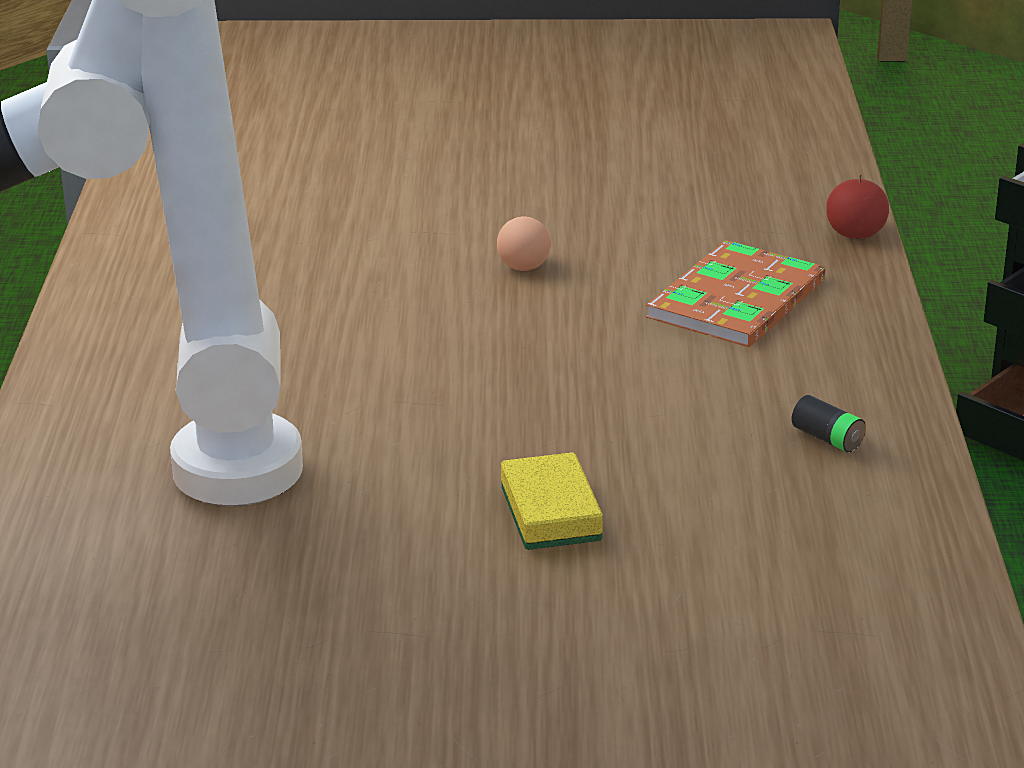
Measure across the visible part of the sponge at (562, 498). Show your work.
Actual size: about 7.2 cm
Endpoints: (509, 505), (593, 495)
Size in the image = sqrt((593 - 509)^2 + (505 - 495)^2) = 85 px
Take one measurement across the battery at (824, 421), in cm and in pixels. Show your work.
Actual size: about 6.9 cm
Endpoints: (794, 407), (862, 439)
Size in the image = sqrt((862 - 794)^2 + (439 - 407)^2) = 75 px
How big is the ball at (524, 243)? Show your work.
Actual size: about 5.5 cm
Endpoints: (524, 217), (524, 270)
Size in the image = 270 - 217 = 53 px
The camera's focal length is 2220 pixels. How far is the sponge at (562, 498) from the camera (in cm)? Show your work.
Depth = focal length * actual size / size in the image = 2220 * 7.2 / 85 = 188.0 cm
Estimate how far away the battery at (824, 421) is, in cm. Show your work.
Depth = focal length * actual size / size in the image = 2220 * 6.9 / 75 = 204.2 cm
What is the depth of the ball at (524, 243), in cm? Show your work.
Depth = focal length * actual size / size in the image = 2220 * 5.5 / 53 = 230.4 cm
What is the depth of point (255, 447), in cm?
195.5
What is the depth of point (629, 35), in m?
2.916
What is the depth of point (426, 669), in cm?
174.9
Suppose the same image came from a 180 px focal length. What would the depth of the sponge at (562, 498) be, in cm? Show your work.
Depth = focal length * actual size / size in the image = 180 * 7.2 / 85 = 15.2 cm
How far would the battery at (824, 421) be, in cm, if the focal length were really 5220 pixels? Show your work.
Depth = focal length * actual size / size in the image = 5220 * 6.9 / 75 = 480.2 cm
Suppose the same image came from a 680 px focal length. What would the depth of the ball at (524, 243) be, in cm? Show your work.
Depth = focal length * actual size / size in the image = 680 * 5.5 / 53 = 70.6 cm
